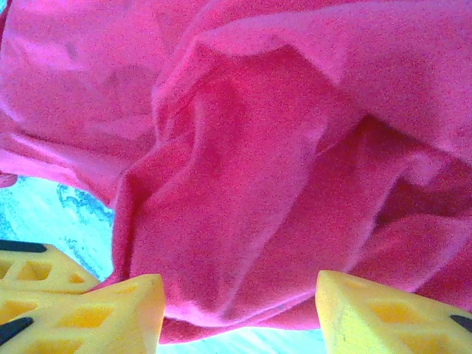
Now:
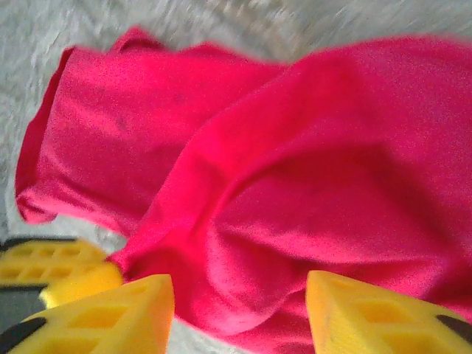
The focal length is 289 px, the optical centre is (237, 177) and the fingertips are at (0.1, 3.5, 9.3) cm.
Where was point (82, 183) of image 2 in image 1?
[36, 130]
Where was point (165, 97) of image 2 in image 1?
[114, 7]
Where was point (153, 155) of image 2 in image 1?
[109, 83]
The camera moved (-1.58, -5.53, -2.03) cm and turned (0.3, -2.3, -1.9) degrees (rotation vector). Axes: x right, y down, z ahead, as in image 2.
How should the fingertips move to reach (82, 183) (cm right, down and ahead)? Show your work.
Match in image 1: (36, 130)
Lens distortion: small
Corrected for the turn = (36, 130) rotated by (-0.3, 2.3, 1.9) degrees = (54, 126)
Parallax in y = 126 - 183 = -57 px
Pixels from centre = 126 - 177 = -51 px
Depth = (focal length * move down - pixels from centre * move ahead) / parallax = (289 * (-5.53) - (-51) * (-2.03)) / (-57) = (-1598.17 - 103.53) / (-57) = -1701.7 / (-57) = 29.9 cm
Right of the camera = (x - centre x) * depth / focal length = (82 - 237) * 29.9 / 289 = -16.0 cm
Down from the camera = (y - centre y) * depth / focal length = (183 - 177) * 29.9 / 289 = 0.6 cm
Offset = (right, down, depth) - fingertips = (-16.0, 0.6, 29.9) - (0.1, 3.5, 9.3) = (-16.1, -2.9, 20.6) cm
Would the fingertips close on that exact spot? no
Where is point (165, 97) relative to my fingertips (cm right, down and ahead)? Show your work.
Match in image 1: (114, 7)
Lens distortion: small
Corrected for the turn = (114, 7) rotated by (-0.3, 2.3, 1.9) degrees = (133, 8)
Parallax in y = 8 - 97 = -89 px
Pixels from centre = 8 - 177 = -169 px
Depth = (focal length * move down - pixels from centre * move ahead) / parallax = (289 * (-5.53) - (-169) * (-2.03)) / (-89) = (-1598.17 - 343.07) / (-89) = -1941.24 / (-89) = 21.8 cm
Right of the camera = (x - centre x) * depth / focal length = (165 - 237) * 21.8 / 289 = -5.4 cm
Down from the camera = (y - centre y) * depth / focal length = (97 - 177) * 21.8 / 289 = -6.0 cm
Offset = (right, down, depth) - fingertips = (-5.4, -6.0, 21.8) - (0.1, 3.5, 9.3) = (-5.5, -9.5, 12.5) cm
Would the fingertips close on that exact spot? no
